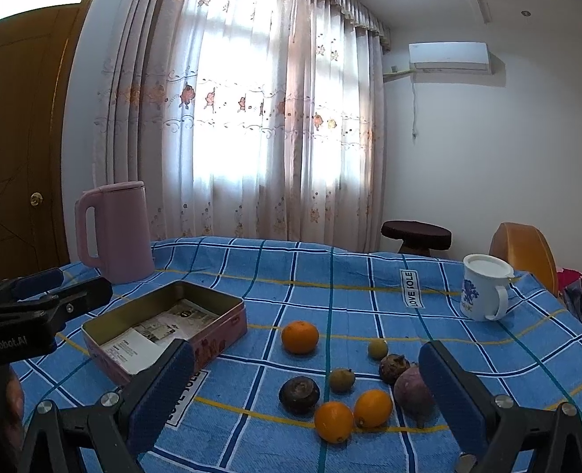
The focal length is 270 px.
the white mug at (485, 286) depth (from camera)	0.354 m.
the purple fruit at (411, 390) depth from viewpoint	0.203 m.
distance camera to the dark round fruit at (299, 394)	0.225 m.
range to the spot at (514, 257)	0.970 m.
